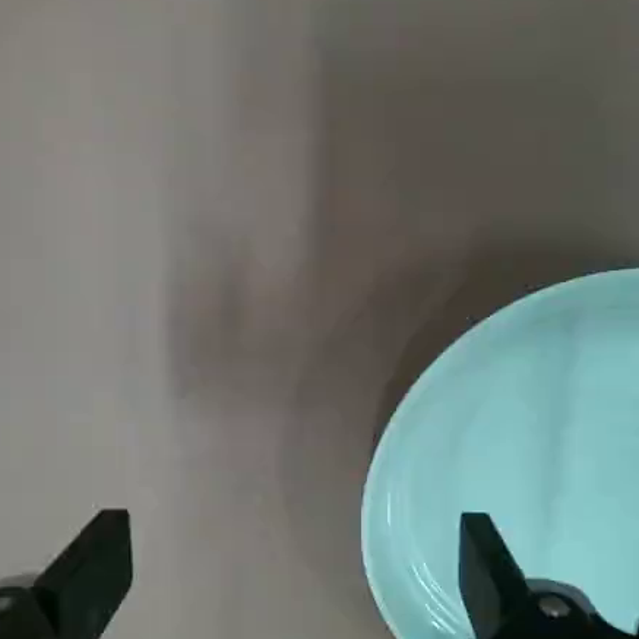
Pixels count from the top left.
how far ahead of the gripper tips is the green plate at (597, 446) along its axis 0.080 metres.
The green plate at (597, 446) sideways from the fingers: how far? Right: 0.118 metres.
